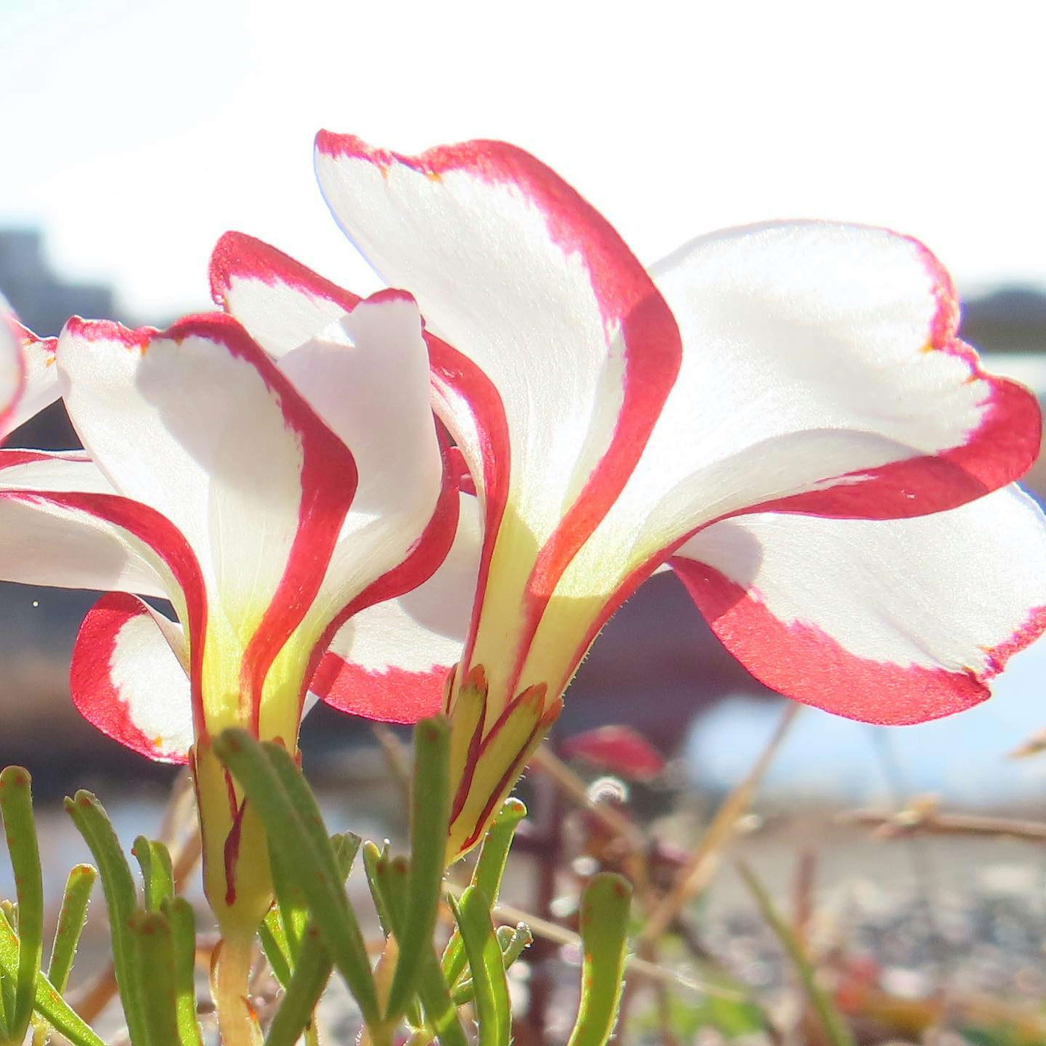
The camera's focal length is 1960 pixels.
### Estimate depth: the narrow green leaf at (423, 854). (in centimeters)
6.0 centimeters.

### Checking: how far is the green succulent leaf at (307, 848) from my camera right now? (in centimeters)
5.8 centimeters.

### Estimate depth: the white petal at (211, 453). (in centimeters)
6.3 centimeters.

